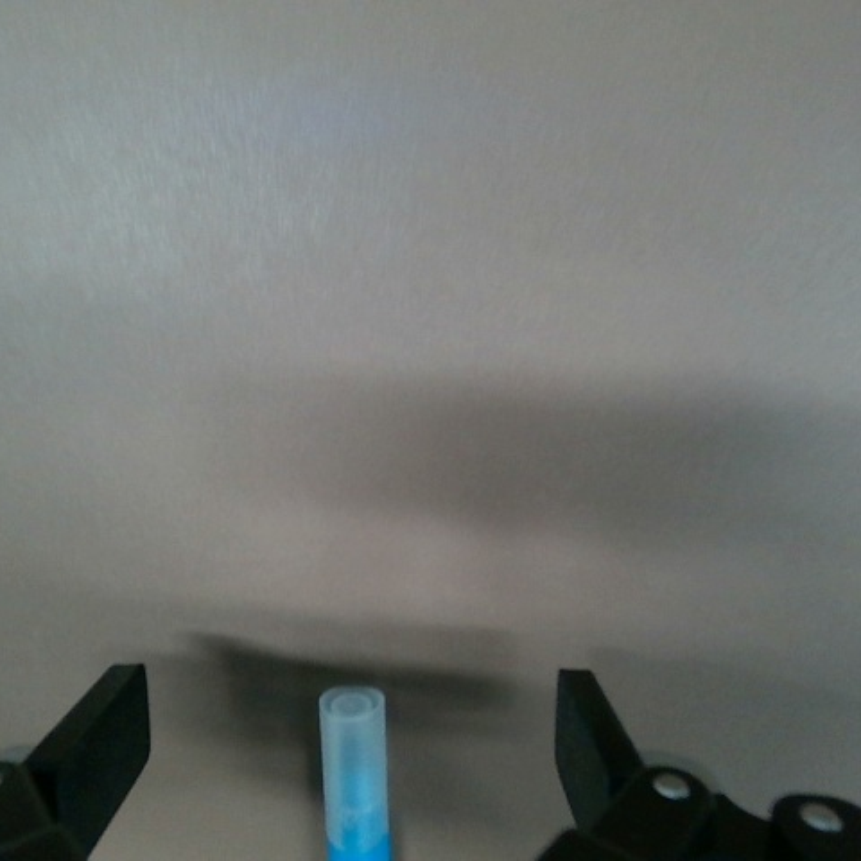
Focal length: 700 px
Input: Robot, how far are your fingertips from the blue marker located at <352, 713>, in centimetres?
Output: 0.6
